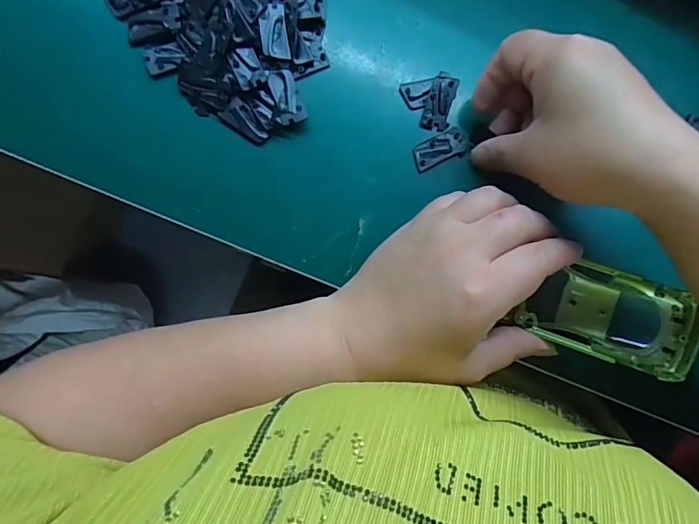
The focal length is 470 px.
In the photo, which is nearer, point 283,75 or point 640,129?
point 640,129

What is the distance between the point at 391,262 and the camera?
0.846ft

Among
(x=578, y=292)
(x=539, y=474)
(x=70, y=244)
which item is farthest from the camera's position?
(x=70, y=244)

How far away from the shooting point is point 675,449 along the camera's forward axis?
43.4cm

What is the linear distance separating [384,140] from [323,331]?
130mm

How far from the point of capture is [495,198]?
0.251 metres

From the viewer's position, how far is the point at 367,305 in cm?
25.5

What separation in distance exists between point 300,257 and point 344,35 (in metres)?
0.146

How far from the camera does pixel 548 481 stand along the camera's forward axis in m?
0.181

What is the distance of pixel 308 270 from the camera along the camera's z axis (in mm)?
299

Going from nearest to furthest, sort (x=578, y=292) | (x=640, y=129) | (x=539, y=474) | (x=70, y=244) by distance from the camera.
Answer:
(x=539, y=474) < (x=640, y=129) < (x=578, y=292) < (x=70, y=244)

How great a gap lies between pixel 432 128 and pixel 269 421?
205mm

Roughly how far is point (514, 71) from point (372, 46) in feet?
0.327

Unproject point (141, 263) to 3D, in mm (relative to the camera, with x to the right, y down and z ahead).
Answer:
(-412, 3, 985)

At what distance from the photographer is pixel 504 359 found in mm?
261

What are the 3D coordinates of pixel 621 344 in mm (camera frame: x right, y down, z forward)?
(169, 51, 279)

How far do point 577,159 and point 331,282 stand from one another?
0.158m

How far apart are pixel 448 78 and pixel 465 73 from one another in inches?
0.53

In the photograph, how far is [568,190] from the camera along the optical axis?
23.5 cm

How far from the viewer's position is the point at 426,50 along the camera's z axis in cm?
30.8

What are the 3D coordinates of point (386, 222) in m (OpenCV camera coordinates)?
(0.025, -0.025, 0.302)

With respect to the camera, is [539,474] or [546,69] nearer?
[539,474]

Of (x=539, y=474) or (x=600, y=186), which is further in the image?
(x=600, y=186)
